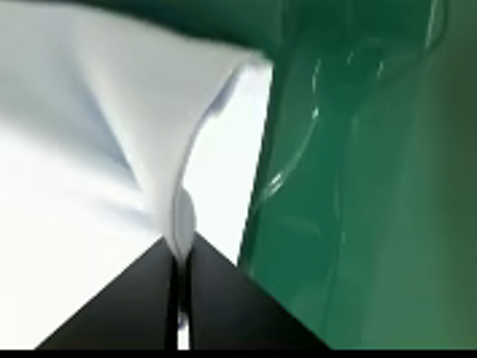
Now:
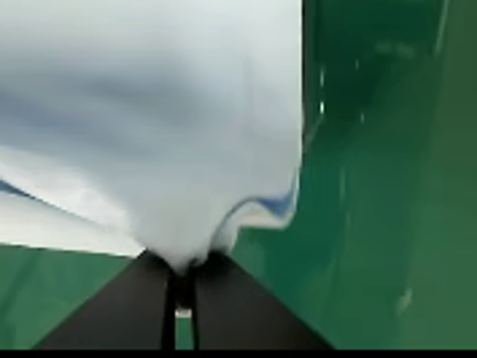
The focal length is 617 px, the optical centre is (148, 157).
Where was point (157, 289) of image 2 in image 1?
on the gripper
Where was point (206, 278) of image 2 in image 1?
on the gripper
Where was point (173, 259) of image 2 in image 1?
on the gripper
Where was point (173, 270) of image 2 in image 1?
on the gripper
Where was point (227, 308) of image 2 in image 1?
on the gripper
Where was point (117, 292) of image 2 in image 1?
on the gripper
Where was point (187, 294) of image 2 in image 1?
on the gripper
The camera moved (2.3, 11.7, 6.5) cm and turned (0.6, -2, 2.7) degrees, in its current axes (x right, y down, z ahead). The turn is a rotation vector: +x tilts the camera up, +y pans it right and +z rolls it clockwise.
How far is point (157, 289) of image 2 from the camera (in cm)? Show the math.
Same point in image 1: it moves with the camera, so can't triangulate
Depth ~ 12.8 cm
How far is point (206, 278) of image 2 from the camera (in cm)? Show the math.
Same point in image 1: it moves with the camera, so can't triangulate
Depth ~ 13.8 cm
